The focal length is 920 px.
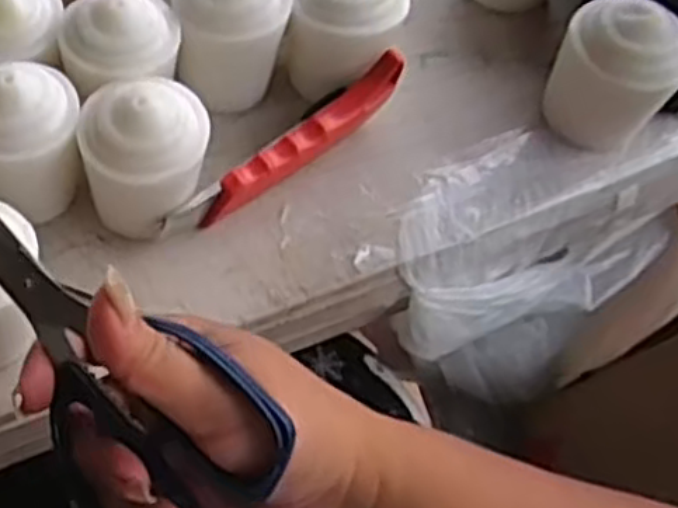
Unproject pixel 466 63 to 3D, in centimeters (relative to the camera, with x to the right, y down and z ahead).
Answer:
(6.7, -10.6, 52.8)

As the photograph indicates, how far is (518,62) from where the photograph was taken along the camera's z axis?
529 millimetres

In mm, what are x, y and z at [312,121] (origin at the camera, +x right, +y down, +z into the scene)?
(-14, -64, 449)

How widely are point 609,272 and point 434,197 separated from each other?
0.556 ft

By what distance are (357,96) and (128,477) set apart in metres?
0.236

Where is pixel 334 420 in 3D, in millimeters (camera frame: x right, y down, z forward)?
(-4, 54, 319)

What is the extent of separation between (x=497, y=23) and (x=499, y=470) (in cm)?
29.5

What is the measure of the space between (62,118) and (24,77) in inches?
0.96

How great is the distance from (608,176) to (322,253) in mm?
155

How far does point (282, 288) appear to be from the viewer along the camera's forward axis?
432 mm

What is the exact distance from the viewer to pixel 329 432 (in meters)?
0.314

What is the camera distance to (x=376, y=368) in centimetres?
60.0

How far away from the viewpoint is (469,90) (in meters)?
0.517

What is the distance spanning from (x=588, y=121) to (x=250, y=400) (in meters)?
0.264

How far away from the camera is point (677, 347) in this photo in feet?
1.958

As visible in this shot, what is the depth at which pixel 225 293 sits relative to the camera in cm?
42.6

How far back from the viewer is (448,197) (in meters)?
0.472

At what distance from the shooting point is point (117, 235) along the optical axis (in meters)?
0.430
